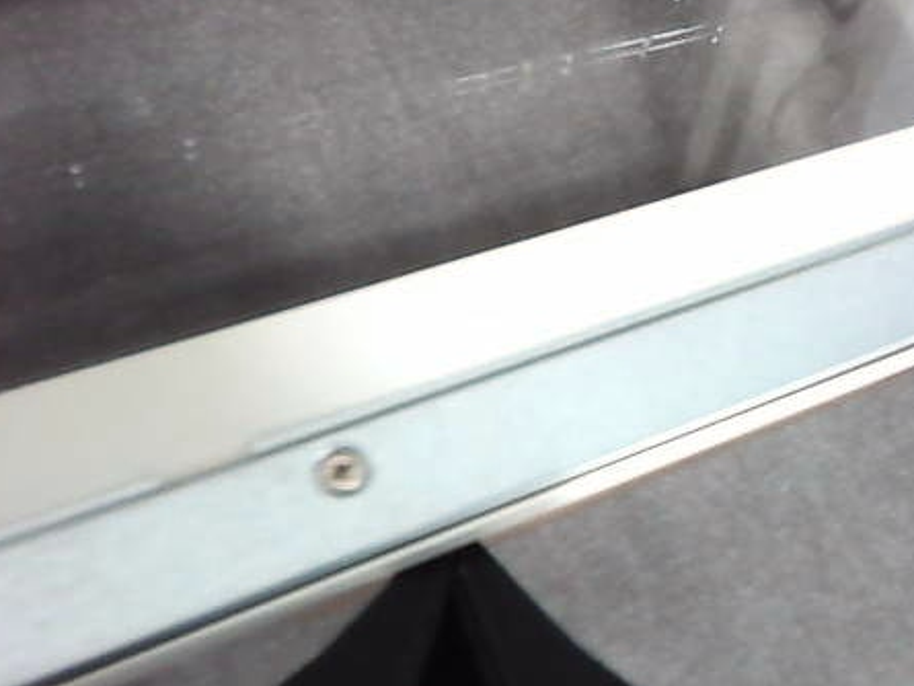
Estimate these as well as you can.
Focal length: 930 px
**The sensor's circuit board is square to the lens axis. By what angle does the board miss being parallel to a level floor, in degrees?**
28 degrees

